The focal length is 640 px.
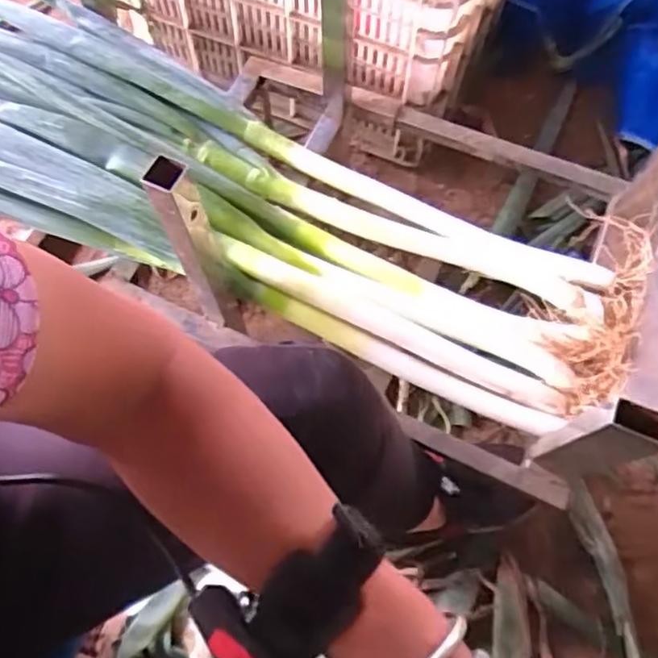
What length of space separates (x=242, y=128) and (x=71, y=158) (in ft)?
0.593

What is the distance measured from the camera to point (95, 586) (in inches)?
16.26

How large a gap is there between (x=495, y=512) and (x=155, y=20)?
2.580 ft

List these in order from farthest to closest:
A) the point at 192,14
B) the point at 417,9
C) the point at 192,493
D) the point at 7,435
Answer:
the point at 192,14
the point at 417,9
the point at 7,435
the point at 192,493

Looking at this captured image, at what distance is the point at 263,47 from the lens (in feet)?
2.807

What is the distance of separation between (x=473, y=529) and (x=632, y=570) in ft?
0.563

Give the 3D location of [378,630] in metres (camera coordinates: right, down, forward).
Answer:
(0.020, 0.126, 0.285)

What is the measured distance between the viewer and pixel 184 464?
11.57 inches

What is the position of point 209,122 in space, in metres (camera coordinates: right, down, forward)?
(-0.130, -0.225, 0.672)

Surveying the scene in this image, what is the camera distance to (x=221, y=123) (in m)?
0.670

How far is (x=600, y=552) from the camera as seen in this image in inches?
28.03

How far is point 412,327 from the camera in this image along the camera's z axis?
58.9 centimetres

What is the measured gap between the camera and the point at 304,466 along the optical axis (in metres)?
0.307

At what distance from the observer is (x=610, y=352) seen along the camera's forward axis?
0.572 metres

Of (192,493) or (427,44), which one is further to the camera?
(427,44)

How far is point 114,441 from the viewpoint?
0.302 m

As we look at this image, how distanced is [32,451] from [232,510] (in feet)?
0.518

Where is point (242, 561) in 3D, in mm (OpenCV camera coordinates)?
(-40, 105, 298)

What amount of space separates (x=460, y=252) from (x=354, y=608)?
0.419 metres

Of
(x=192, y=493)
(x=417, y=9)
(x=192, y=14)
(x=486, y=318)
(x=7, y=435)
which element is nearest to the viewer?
(x=192, y=493)

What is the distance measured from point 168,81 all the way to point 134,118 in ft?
0.185

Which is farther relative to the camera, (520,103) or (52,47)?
(520,103)

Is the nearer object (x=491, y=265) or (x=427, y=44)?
(x=491, y=265)
